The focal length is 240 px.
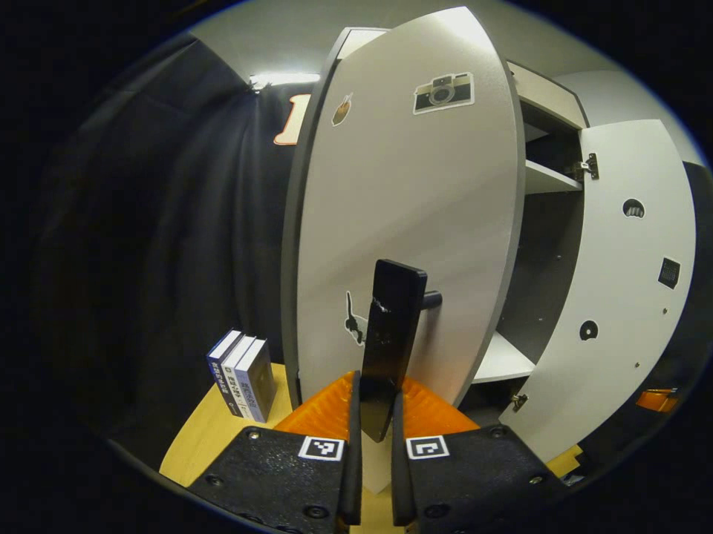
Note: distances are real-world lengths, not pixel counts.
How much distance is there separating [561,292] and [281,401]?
1.197 ft

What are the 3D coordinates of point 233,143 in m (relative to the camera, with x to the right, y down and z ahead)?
(-0.232, -0.259, 0.341)

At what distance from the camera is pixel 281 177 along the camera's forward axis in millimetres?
366

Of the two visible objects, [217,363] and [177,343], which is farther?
[177,343]

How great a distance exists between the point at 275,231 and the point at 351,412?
0.35 meters

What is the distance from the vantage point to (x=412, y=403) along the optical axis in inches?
3.60

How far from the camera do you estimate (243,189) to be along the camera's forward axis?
36.8 cm

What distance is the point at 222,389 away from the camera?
0.20 metres

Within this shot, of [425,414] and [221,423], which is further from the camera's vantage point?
[221,423]

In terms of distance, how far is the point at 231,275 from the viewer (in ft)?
1.26

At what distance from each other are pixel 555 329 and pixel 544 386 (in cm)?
6.2

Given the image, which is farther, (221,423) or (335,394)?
(221,423)

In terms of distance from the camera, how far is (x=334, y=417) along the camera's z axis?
0.08 meters

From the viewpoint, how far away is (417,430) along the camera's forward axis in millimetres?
71

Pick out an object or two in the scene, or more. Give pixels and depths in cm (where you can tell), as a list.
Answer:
- shoe cabinet (544,178): 13.5 cm
- wooden tabletop (211,437)

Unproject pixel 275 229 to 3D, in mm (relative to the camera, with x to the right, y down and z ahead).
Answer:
(-138, -72, 382)

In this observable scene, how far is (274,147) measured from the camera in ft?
1.17

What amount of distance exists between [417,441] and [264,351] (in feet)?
0.79
